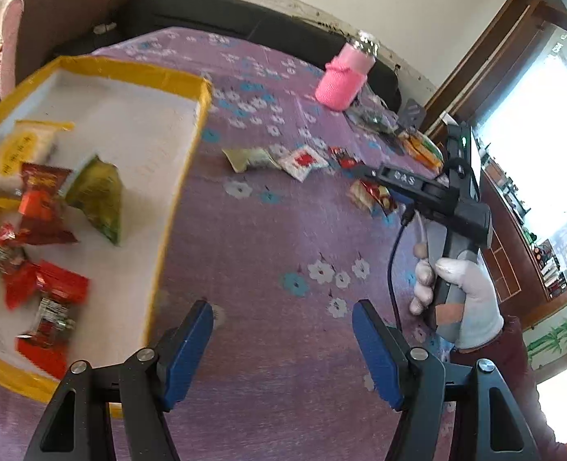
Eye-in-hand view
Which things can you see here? There are small snack packets, a white box with a yellow rim, a flowered tablecloth, a pink-covered bottle, black gripper jaws and a gloved hand holding a black device.
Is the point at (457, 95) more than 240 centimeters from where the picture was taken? no
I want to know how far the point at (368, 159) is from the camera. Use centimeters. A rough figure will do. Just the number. 39
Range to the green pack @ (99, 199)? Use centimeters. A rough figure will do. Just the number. 13
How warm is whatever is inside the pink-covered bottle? I can't tell the temperature of its contents from a photo.
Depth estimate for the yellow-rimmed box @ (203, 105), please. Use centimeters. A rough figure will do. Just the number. 22
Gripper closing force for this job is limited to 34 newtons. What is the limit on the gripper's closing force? The closing force is limited to 34 newtons.
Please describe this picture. Black gripper jaws reach over a purple flowered tablecloth with small packets on it and in a yellow-rimmed box, while a gloved hand holds a black gripper-like device on the right.
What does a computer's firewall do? It filters network traffic.
